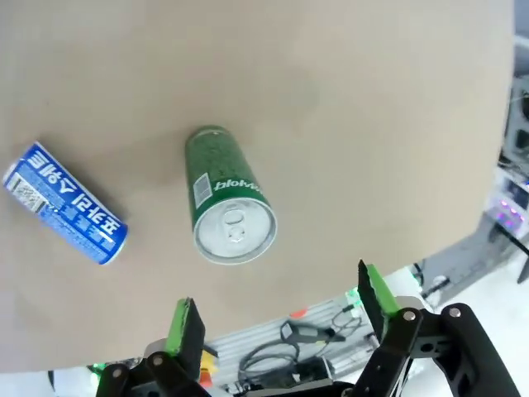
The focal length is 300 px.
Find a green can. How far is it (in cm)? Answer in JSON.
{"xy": [227, 198], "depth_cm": 16.8}
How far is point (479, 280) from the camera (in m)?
2.927
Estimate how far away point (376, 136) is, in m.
0.323
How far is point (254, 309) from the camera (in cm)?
45.7
